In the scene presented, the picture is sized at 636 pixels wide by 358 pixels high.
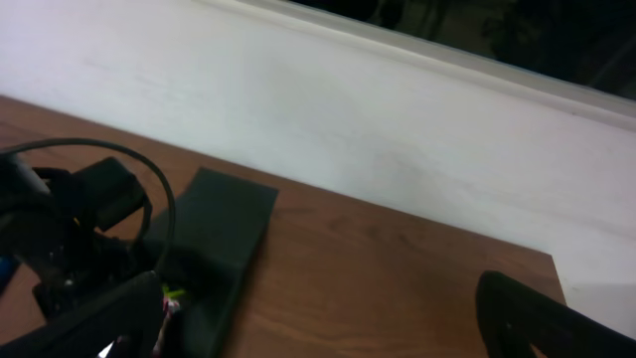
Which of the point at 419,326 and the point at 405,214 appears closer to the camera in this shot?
the point at 419,326

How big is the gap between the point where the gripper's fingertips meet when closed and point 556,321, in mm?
58

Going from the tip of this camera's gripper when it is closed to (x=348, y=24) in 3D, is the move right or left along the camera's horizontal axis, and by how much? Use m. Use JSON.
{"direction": "right", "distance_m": 0.060}

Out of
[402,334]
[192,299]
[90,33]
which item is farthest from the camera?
[90,33]

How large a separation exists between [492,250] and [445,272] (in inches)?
6.27

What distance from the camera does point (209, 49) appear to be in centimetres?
63.4

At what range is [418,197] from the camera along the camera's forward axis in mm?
777

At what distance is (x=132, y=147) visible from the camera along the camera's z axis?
2.585ft

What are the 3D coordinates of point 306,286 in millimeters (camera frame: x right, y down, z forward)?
(-17, 218, 642)

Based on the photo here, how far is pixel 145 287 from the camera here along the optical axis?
8.6 cm

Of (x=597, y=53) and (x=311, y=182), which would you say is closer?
(x=597, y=53)

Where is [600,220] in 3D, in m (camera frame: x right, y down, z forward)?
(0.636, 0.096, 0.711)

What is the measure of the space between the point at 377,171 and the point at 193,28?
0.485 metres

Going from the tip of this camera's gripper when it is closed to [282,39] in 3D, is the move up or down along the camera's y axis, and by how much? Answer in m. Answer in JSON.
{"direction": "up", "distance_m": 0.288}

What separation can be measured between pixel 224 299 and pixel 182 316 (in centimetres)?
7.1

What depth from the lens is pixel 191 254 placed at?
1.856 feet

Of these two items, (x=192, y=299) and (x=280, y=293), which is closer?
(x=192, y=299)

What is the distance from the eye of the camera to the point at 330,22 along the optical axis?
566 millimetres

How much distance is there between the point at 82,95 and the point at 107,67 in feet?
0.443

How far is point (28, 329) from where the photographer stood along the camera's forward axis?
0.515 metres

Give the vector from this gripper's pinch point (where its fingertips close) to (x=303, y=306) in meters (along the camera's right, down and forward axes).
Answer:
(-0.022, 0.213, 0.522)

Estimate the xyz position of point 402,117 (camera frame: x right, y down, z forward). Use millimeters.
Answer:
(176, -119, 645)

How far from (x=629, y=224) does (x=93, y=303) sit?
977mm

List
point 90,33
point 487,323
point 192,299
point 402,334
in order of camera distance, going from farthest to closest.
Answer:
1. point 90,33
2. point 402,334
3. point 192,299
4. point 487,323

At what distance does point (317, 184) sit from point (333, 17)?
0.389m

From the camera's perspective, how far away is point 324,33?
559 mm

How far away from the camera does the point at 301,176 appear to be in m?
0.811
